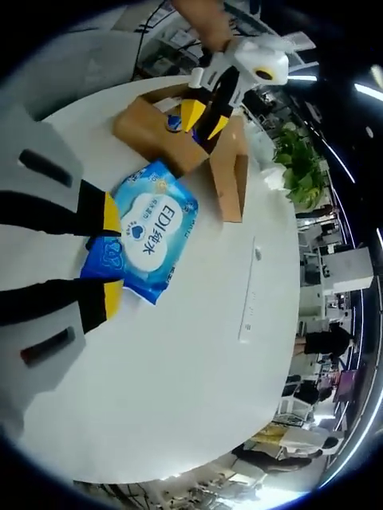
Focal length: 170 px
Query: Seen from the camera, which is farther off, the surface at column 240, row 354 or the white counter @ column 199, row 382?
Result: The surface at column 240, row 354
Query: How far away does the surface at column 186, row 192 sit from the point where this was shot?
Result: Roughly 24.8 centimetres
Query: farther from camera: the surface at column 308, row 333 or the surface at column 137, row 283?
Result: The surface at column 308, row 333
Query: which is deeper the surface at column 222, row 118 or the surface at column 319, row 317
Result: The surface at column 319, row 317
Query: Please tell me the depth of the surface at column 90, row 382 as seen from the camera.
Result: Roughly 13.3 centimetres
